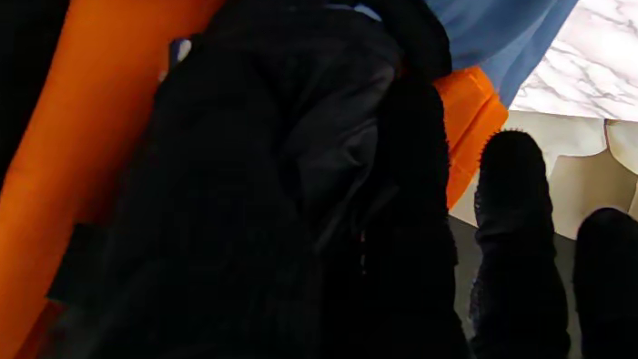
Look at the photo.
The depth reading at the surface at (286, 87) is 9.2 cm.
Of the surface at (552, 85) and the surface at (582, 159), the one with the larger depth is the surface at (582, 159).
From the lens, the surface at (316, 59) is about 9.3 cm away.
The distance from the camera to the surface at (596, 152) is 62.7 cm.
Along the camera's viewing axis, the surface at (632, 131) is 57.4 cm out.
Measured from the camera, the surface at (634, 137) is 57.2 cm away.
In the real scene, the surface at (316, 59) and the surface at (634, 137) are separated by 62.5 cm, point to point.
